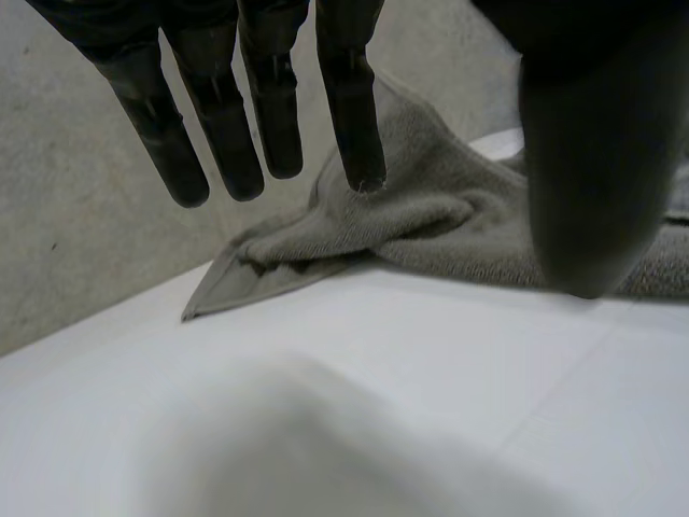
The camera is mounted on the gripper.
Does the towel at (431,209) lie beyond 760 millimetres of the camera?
No

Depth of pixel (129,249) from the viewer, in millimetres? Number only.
570

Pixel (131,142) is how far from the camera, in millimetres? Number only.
560

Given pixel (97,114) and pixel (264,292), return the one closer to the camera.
pixel (264,292)

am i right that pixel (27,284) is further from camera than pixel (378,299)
Yes

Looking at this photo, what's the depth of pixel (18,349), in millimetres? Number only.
511

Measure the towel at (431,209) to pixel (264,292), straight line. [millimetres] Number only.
170

